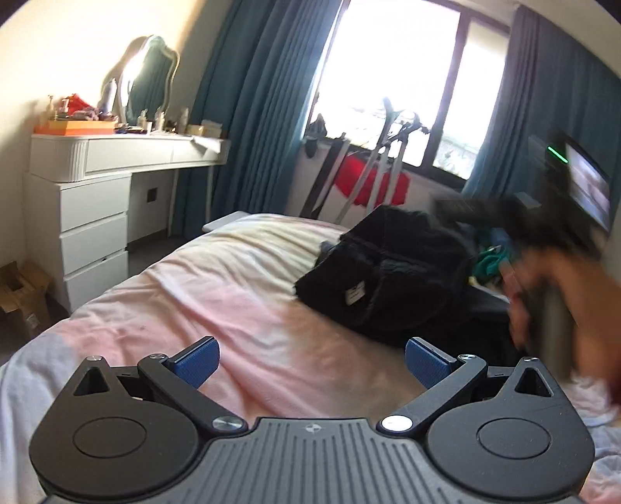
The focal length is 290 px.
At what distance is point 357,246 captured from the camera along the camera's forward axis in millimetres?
462

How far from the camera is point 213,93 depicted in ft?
5.595

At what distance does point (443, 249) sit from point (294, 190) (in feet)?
5.254

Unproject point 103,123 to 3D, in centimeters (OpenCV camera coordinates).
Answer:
(-80.1, -56.3, 79.5)

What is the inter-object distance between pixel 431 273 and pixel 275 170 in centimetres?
162.0

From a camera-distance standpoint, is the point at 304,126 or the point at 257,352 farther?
the point at 304,126

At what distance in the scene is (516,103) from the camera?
1.309 meters

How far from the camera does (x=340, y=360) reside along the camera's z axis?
1.113 ft

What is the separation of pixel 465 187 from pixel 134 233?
2.203 metres

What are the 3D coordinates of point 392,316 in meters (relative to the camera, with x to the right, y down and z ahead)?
(0.107, 0.062, 0.381)

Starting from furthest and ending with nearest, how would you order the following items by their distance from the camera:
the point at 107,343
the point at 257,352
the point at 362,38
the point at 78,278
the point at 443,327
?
the point at 362,38, the point at 78,278, the point at 443,327, the point at 257,352, the point at 107,343

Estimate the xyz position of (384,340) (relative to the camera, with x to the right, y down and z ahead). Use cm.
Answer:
(10.2, 9.9, 40.2)

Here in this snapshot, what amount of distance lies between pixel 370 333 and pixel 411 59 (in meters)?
2.088

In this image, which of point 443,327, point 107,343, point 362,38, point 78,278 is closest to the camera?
point 107,343

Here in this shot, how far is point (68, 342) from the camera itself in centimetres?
19.5

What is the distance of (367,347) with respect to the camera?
381mm

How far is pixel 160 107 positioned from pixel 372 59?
1.466m

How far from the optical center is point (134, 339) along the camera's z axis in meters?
0.235

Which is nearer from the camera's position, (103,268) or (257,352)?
(257,352)

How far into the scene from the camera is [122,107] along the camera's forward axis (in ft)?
3.572

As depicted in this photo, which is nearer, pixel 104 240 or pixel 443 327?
pixel 443 327

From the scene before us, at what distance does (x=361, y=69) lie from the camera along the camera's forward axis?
1700mm

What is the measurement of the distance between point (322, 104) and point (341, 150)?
1.080 metres
